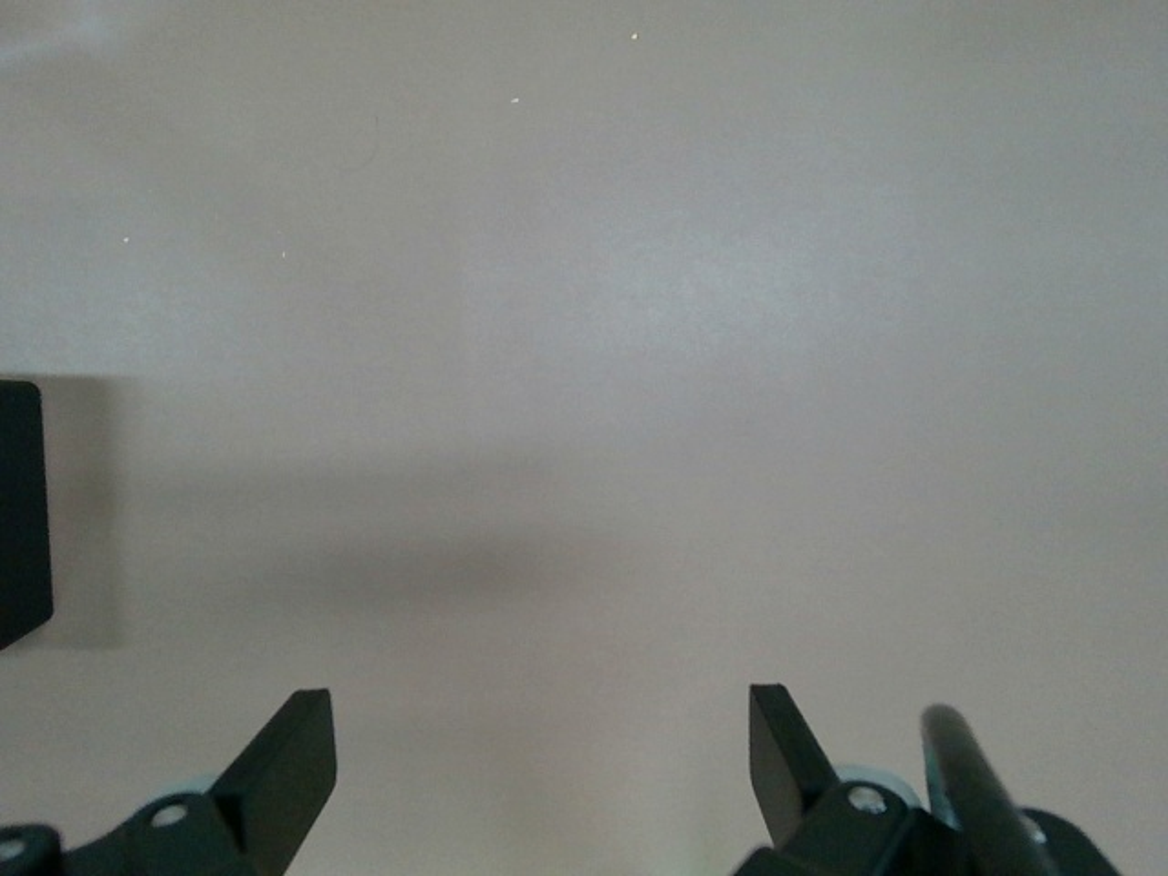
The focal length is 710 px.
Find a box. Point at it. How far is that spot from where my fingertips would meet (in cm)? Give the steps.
Where the fingertips would meet: at (542, 698), depth ≈ 16.4 cm
Box: at (20, 513), depth ≈ 61.1 cm
Ahead = object depth - fingertip depth = 61.1 - 16.4 = 44.7 cm
Right of the fingertips ≈ -48.5 cm
Down from the fingertips ≈ 0.4 cm
Distance = sqrt(ahead^2 + right^2 + down^2) = sqrt(44.7^2 + (-48.5)^2 + 0.4^2) = 66.0 cm
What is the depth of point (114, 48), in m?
0.59
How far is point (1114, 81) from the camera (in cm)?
59.1
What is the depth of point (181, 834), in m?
0.10
